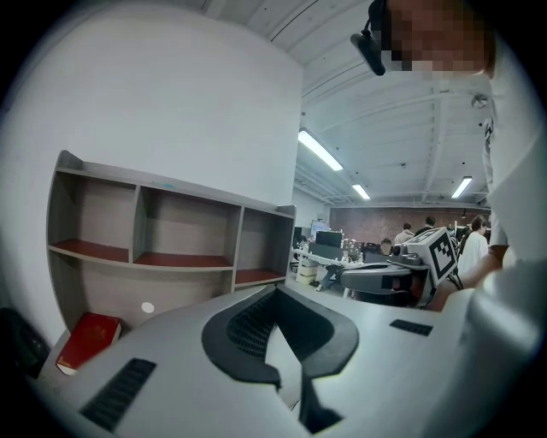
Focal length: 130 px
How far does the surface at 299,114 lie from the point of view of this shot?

0.78 m

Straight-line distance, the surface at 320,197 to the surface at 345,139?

2.86 m

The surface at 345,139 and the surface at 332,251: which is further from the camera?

the surface at 332,251

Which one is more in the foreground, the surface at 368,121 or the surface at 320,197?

the surface at 368,121

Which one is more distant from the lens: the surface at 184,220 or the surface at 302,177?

the surface at 302,177

